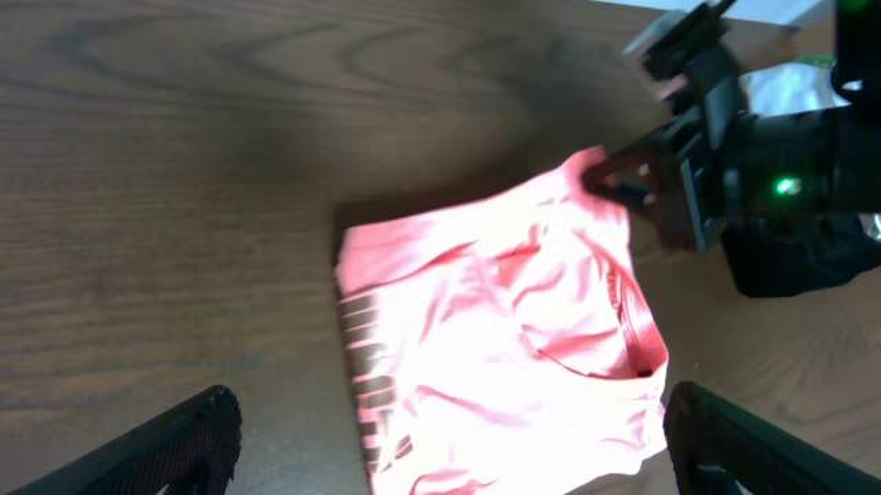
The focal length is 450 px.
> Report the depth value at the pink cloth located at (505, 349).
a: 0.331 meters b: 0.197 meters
a
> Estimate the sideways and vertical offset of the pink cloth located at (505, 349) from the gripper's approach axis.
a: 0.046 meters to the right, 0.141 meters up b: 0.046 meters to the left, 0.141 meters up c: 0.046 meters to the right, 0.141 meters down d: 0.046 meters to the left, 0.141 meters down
c
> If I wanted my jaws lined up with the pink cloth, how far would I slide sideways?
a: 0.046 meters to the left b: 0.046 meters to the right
b
